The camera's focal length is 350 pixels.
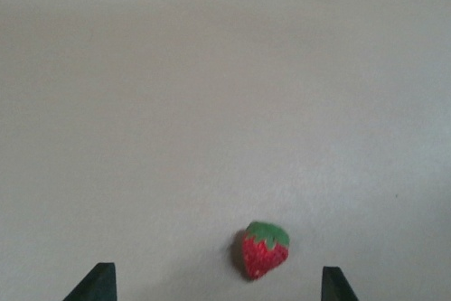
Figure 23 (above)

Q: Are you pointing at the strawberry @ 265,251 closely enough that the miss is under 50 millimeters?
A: Yes
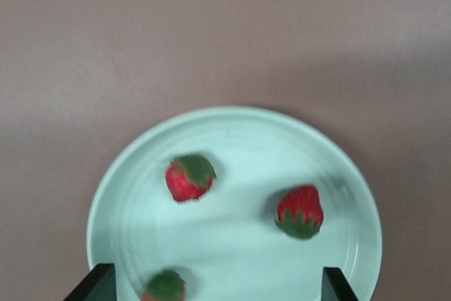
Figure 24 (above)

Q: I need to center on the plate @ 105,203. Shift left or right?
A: Left
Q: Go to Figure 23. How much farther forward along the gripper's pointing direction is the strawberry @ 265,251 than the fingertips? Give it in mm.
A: 50 millimeters
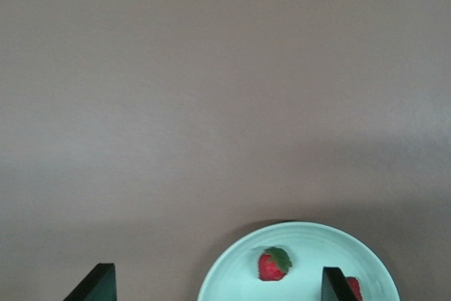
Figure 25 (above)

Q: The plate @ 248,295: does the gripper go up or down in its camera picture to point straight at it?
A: Down
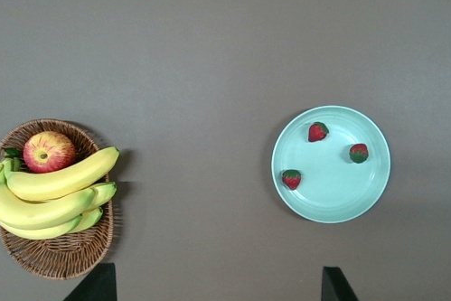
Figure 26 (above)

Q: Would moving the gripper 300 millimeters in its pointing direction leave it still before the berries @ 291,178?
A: Yes
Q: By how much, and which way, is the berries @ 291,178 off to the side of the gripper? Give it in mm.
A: Right by 93 millimeters
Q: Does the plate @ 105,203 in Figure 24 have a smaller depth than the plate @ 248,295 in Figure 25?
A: Yes
